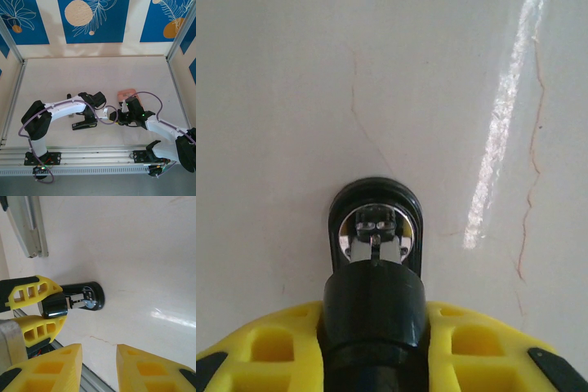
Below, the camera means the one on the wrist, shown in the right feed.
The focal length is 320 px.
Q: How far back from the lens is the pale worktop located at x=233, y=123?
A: 11 cm
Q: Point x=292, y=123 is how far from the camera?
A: 11 cm
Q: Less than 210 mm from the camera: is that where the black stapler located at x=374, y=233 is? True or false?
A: True
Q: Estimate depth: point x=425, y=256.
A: 14 cm
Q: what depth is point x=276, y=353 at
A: 6 cm
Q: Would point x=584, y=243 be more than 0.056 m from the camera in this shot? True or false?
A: True
